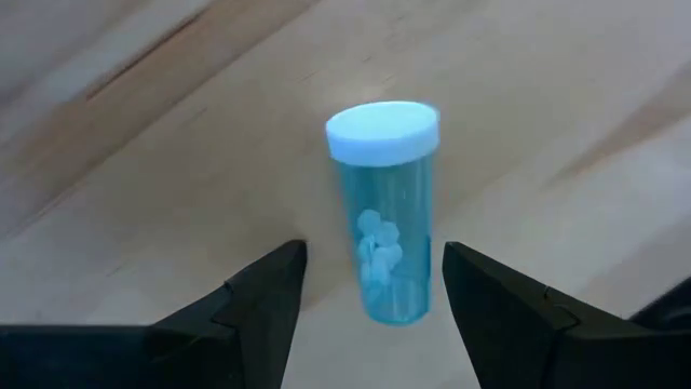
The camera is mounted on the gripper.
The end effector reaches the green-blue bottle at (384, 226) with its fingertips after moving 0.1 inches to the right, 0.3 inches up and 0.2 inches forward.
